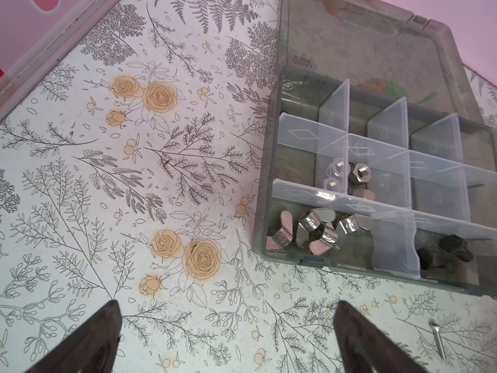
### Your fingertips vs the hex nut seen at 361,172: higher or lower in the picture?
Lower

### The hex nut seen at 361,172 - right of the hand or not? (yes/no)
Yes

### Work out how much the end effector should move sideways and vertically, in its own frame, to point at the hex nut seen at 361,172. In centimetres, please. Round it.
16 centimetres to the right, 2 centimetres down

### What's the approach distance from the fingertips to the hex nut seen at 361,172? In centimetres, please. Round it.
19 centimetres

